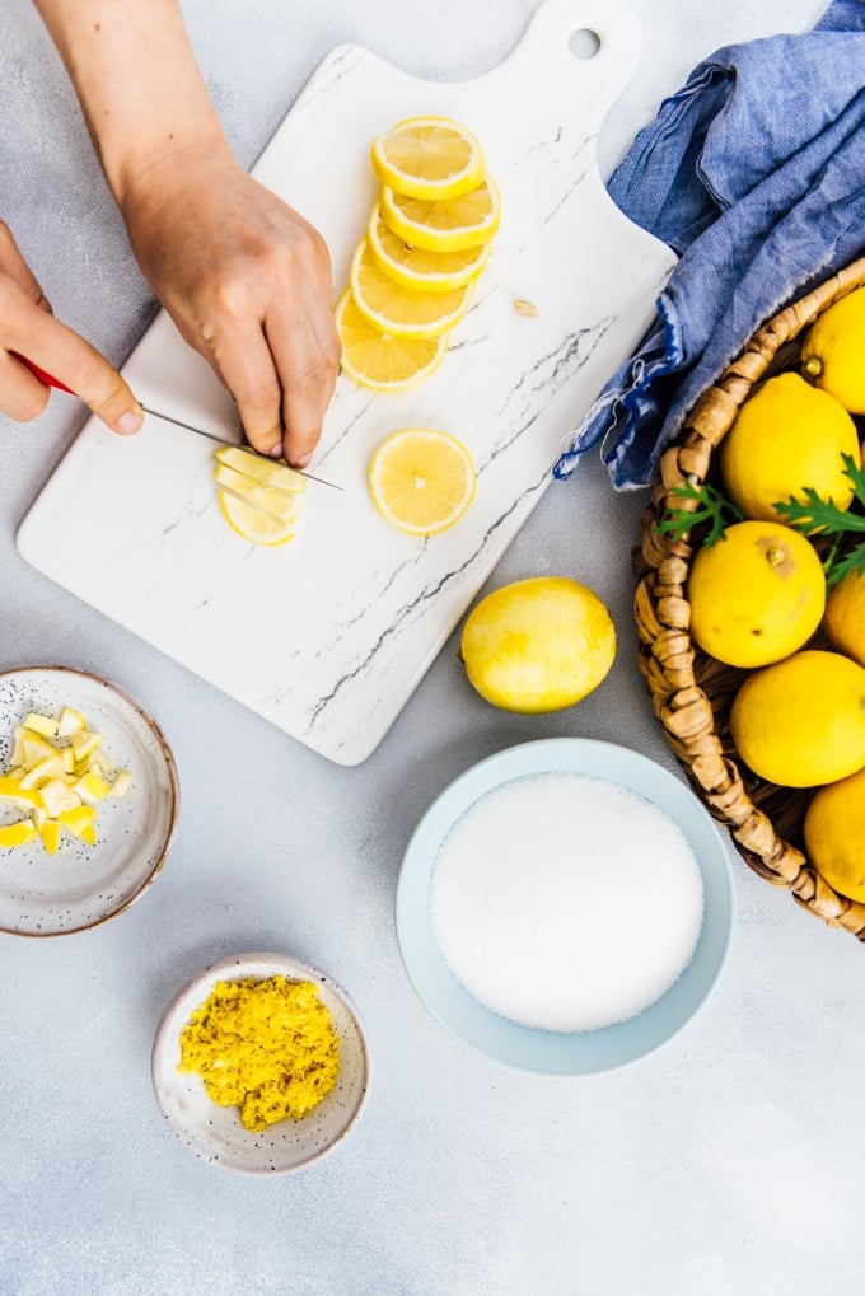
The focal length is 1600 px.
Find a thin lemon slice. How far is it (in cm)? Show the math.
Pixel: (402, 300)
Edge pixels: (350, 279), (457, 323)
Size in pixels = sqrt((457 - 350)^2 + (323 - 279)^2) = 116 px
True size ≈ 5.8 cm
Distance = focal length * true size / size in pixels = 1600 * 5.8 / 116 = 80.0 cm
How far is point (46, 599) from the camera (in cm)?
84.1
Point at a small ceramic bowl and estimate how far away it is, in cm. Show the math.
Pixel: (553, 1040)
Edge pixels: (491, 1056), (643, 756)
Size in pixels = sqrt((643 - 491)^2 + (1056 - 756)^2) = 336 px
True size ≈ 16.6 cm
Distance = focal length * true size / size in pixels = 1600 * 16.6 / 336 = 79.0 cm
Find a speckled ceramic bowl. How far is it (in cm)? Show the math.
Pixel: (224, 1119)
Edge pixels: (162, 1109), (364, 1044)
Size in pixels = sqrt((364 - 162)^2 + (1109 - 1044)^2) = 212 px
True size ≈ 10.7 cm
Distance = focal length * true size / size in pixels = 1600 * 10.7 / 212 = 80.8 cm
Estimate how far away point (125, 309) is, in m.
0.834
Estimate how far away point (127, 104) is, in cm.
76.3
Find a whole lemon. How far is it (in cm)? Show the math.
Pixel: (538, 644)
Edge pixels: (464, 664), (612, 625)
Size in pixels = sqrt((612 - 464)^2 + (664 - 625)^2) = 153 px
True size ≈ 7.4 cm
Distance = focal length * true size / size in pixels = 1600 * 7.4 / 153 = 77.4 cm
